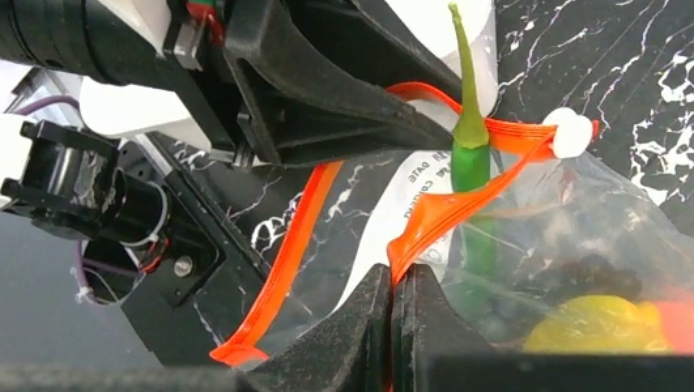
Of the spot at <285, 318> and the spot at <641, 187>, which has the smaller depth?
the spot at <641, 187>
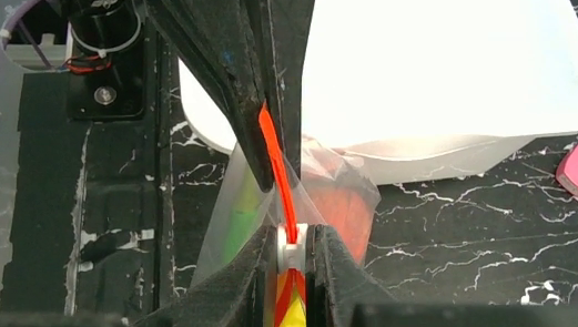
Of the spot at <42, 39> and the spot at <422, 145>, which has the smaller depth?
the spot at <422, 145>
